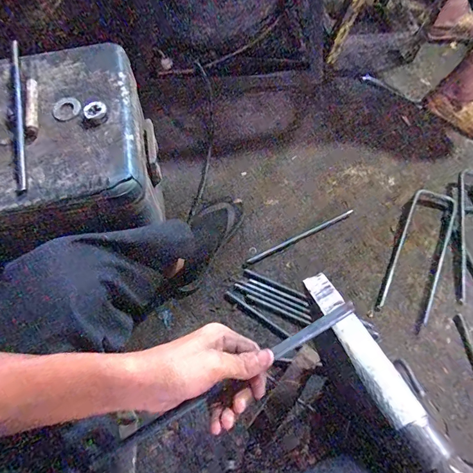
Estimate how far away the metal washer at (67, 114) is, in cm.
58.2
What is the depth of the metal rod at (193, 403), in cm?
35.7
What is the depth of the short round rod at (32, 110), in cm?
56.3
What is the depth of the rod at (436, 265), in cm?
89.1
